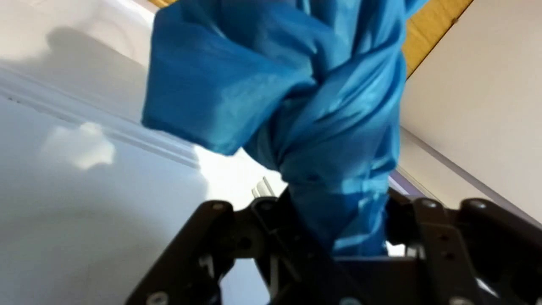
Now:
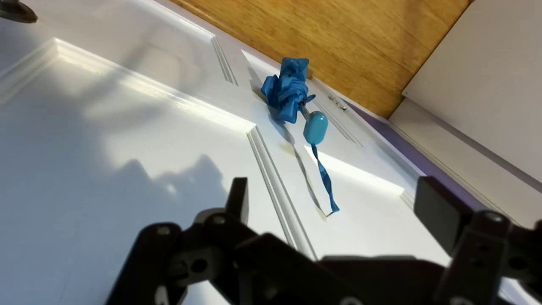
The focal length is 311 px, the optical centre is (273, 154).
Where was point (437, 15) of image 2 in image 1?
[420, 34]
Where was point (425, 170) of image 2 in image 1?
hidden
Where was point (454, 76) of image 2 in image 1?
[437, 99]
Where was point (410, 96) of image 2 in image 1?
hidden
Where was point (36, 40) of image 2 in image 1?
out of view
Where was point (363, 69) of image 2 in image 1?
hidden
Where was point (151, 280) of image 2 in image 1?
on the gripper
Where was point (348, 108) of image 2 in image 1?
hidden
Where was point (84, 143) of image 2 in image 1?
out of view
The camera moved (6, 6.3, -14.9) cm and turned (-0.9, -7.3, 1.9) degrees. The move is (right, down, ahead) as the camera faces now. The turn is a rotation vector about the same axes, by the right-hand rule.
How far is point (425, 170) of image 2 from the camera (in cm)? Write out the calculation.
In image 1: hidden, so can't triangulate
Depth by eye ≈ 105.8 cm
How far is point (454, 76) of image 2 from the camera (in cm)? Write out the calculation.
In image 1: (437, 99)
Lens distortion: small
Corrected for the turn = (437, 99) rotated by (0.9, 7.3, -1.9) degrees = (490, 83)
Parallax in x = 490 − 454 = 36 px
Pixels from centre = 490 − 273 = 217 px
Depth = (focal length × move right − pixels from centre × move ahead) / parallax = (311 × 6 − 217 × (-14.9)) / 36 = (1866 − (-3233.3)) / 36 = 5099.3 / 36 = 141.6 cm
